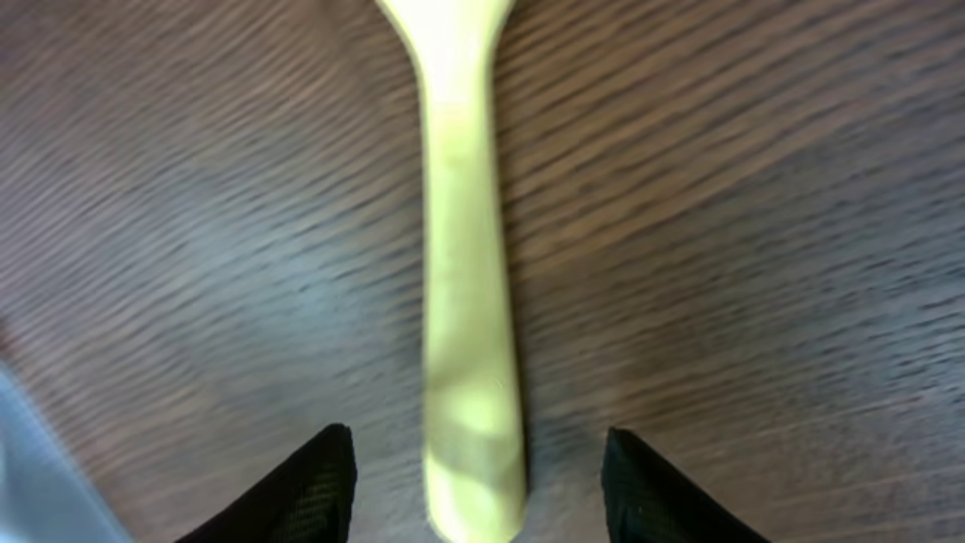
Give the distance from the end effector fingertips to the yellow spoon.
0.9 cm.
